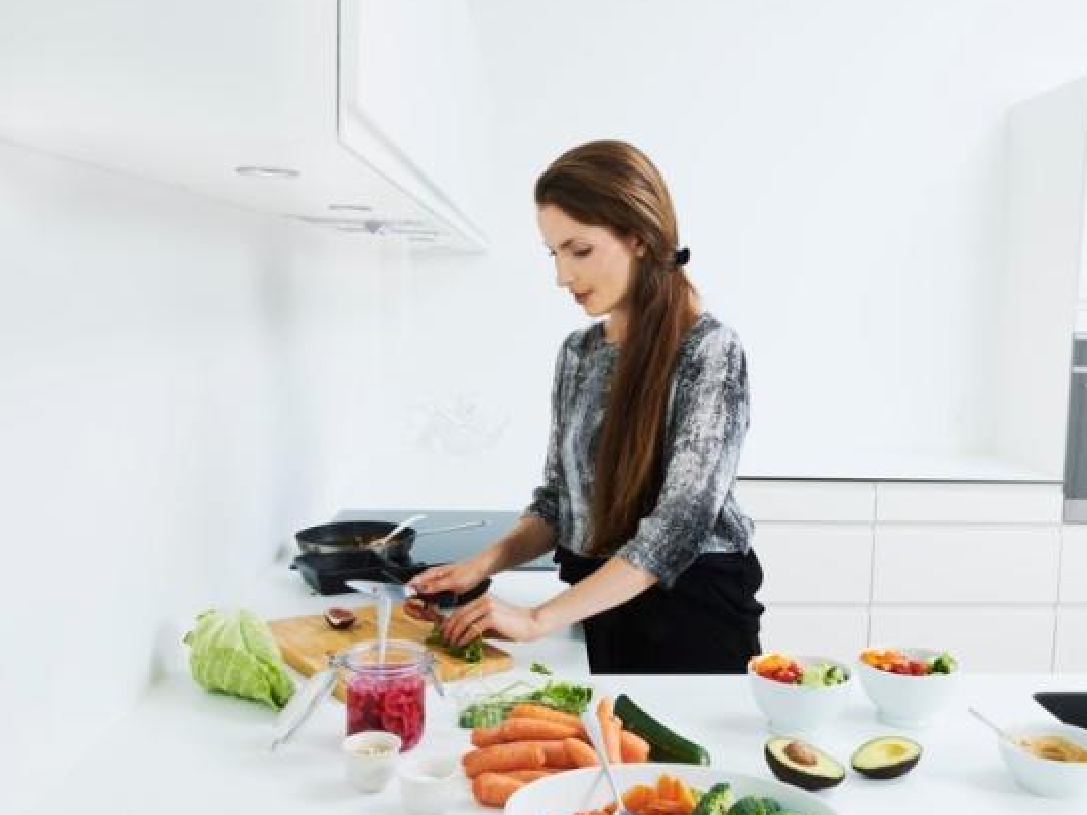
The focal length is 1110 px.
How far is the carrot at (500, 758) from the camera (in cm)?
115.6
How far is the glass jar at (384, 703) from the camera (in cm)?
125.7
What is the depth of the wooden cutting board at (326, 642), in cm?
163.3
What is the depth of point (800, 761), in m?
1.17
